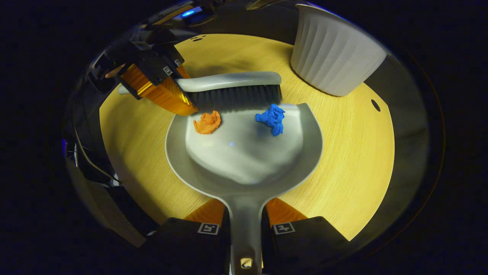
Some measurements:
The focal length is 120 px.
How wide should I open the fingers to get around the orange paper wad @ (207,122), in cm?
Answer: 4.2 centimeters
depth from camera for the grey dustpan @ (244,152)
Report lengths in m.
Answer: 0.169 meters
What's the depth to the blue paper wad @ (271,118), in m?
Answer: 0.171 meters
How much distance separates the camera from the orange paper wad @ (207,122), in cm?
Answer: 17.1 centimeters
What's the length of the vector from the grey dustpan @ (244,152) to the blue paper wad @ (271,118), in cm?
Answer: 6.8 centimeters
